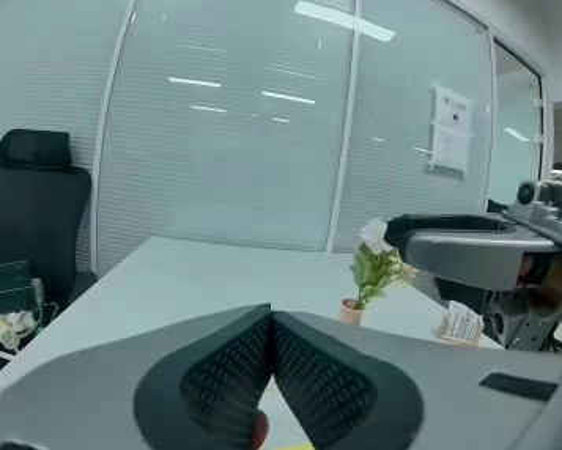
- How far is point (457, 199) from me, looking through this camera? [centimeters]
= 124.9
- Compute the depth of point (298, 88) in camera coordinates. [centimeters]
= 94.4
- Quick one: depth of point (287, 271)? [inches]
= 33.9
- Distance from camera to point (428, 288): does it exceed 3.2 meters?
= No
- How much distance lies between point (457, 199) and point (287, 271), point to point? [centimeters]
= 115.4
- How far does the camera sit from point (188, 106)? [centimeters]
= 88.7
